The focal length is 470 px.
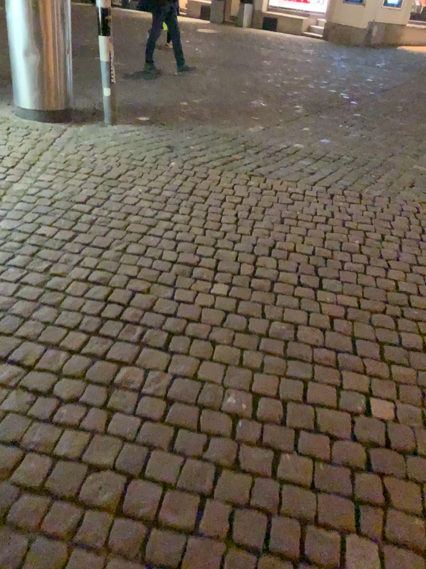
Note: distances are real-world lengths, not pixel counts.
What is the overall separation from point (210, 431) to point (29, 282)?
1138mm

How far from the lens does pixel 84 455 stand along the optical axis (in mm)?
1398

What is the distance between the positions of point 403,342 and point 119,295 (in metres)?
1.25

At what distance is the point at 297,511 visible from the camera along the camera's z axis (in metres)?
1.30

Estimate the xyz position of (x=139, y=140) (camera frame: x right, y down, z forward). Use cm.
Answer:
(-62, -119, 406)

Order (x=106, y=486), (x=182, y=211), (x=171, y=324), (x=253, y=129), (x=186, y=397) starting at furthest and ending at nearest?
(x=253, y=129)
(x=182, y=211)
(x=171, y=324)
(x=186, y=397)
(x=106, y=486)

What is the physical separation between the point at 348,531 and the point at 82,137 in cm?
355

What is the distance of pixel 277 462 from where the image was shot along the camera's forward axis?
56.5 inches

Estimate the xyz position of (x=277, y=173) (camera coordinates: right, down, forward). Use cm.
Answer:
(51, -82, 369)

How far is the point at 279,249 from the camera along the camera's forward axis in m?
2.62

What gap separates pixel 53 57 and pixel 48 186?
152 cm

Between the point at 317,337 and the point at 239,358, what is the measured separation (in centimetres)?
37

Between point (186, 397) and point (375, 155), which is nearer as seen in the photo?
point (186, 397)

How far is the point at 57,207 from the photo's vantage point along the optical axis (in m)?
2.81

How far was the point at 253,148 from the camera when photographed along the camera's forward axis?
4152 mm

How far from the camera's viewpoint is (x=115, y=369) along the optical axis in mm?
1729

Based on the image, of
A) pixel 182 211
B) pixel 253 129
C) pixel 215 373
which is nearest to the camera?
pixel 215 373

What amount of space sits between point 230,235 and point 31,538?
1.86 m

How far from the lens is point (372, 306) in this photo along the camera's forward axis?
2.20 metres

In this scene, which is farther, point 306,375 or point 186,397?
point 306,375

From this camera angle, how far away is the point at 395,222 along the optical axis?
3.04 metres

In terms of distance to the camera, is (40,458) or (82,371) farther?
(82,371)

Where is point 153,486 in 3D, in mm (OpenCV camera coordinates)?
(-167, 589, 1333)
